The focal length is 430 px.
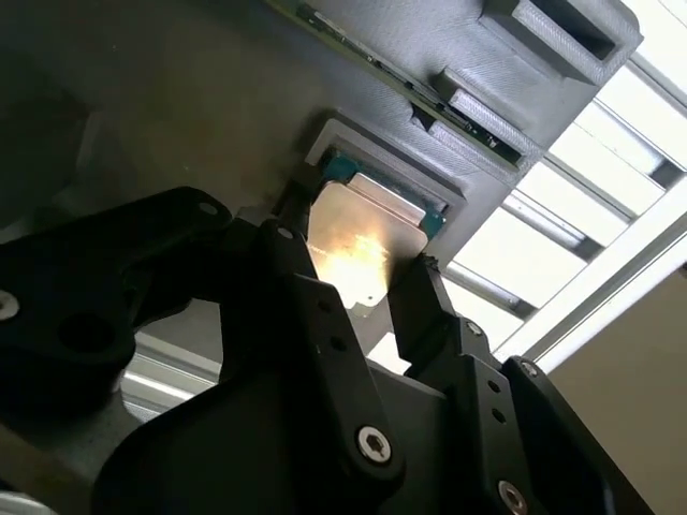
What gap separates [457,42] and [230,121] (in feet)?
0.260

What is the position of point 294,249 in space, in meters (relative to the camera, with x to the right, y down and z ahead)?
(-0.013, -0.002, 0.112)

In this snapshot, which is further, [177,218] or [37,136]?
[37,136]

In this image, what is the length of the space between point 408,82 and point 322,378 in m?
0.101

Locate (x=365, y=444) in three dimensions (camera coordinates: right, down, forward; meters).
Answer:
(0.003, 0.027, 0.061)

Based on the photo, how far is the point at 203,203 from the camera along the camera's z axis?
113 millimetres

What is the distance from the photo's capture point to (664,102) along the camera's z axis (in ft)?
0.499

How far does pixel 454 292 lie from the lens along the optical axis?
0.642 feet

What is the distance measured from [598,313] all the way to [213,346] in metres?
0.185

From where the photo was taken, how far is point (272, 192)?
16.0cm

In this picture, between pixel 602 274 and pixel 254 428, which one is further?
pixel 602 274

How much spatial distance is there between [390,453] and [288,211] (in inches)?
3.32

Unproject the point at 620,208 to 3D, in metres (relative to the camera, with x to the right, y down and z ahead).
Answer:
(0.116, -0.020, 0.175)

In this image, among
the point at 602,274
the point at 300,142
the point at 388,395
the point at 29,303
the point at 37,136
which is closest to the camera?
the point at 29,303

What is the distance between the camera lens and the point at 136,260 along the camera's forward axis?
0.085 m

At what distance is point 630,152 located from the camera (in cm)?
16.2

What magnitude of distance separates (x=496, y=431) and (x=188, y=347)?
0.162 metres

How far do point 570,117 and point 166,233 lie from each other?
136 millimetres

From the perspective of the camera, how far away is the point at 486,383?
9.3 cm

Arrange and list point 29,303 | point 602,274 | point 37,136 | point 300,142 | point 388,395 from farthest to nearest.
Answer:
point 602,274 → point 300,142 → point 37,136 → point 388,395 → point 29,303

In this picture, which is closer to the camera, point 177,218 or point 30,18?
point 177,218

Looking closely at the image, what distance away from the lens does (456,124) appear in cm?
12.5

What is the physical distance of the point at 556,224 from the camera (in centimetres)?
17.8
